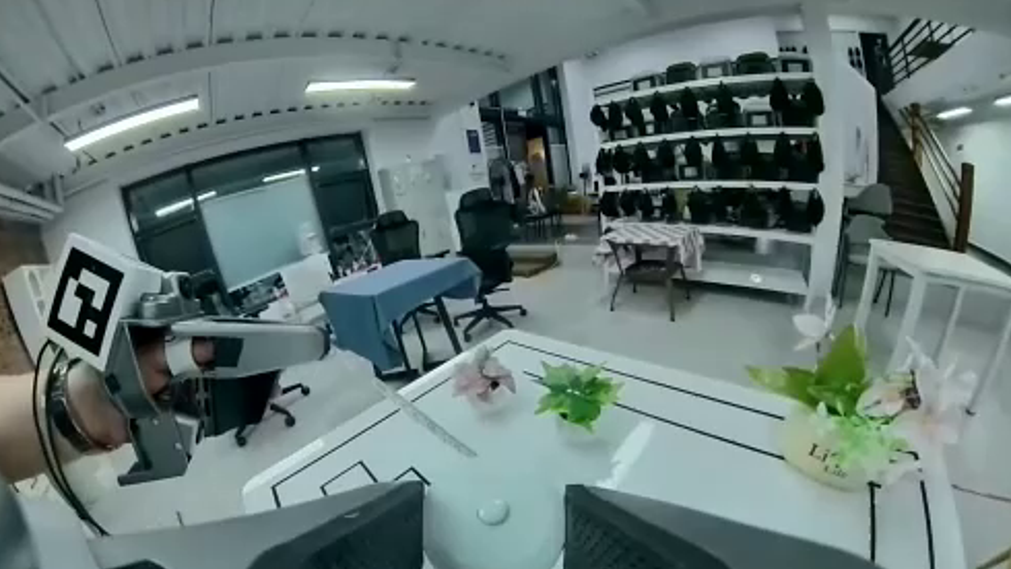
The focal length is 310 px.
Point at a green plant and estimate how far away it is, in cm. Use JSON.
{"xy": [576, 396], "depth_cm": 35.0}
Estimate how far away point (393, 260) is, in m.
3.154
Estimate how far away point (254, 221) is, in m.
3.594
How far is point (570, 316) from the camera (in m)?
2.714
